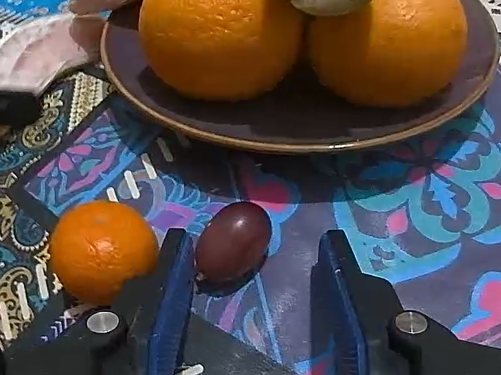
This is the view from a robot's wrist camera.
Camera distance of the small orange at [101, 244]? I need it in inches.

4.4in

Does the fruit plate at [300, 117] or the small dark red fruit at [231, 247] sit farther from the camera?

the fruit plate

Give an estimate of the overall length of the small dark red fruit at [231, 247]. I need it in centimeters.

2.9cm

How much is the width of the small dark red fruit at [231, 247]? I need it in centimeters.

2.0cm

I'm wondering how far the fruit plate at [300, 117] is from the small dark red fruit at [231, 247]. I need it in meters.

0.063m

